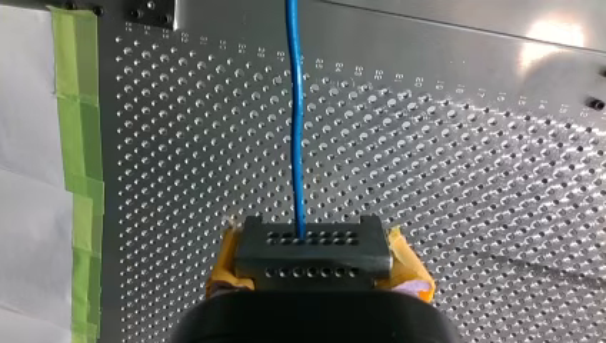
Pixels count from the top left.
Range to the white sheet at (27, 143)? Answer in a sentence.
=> Seen from the camera, the white sheet at (27, 143) lies at a depth of 51.7 cm.
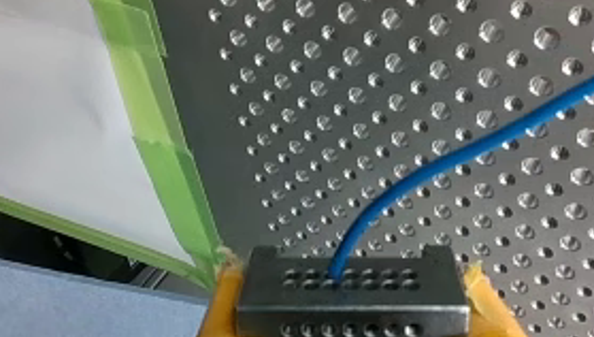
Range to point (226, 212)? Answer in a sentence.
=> Seen from the camera, point (226, 212) lies at a depth of 41.2 cm.
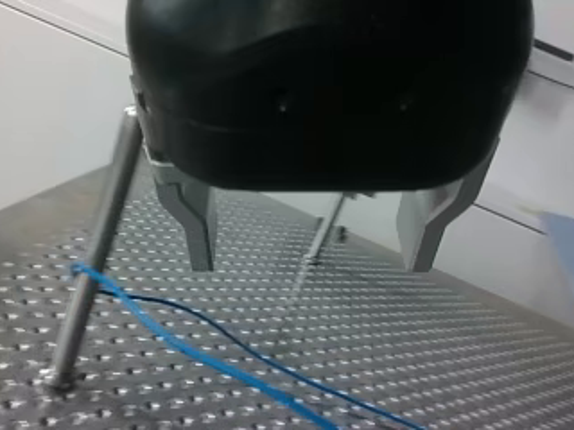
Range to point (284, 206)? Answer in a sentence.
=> Seen from the camera, point (284, 206) lies at a depth of 72.6 cm.
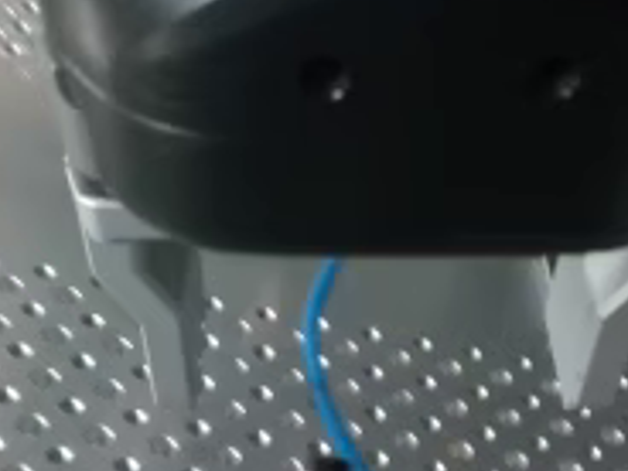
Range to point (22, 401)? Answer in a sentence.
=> Seen from the camera, point (22, 401) lies at a depth of 31.5 cm.
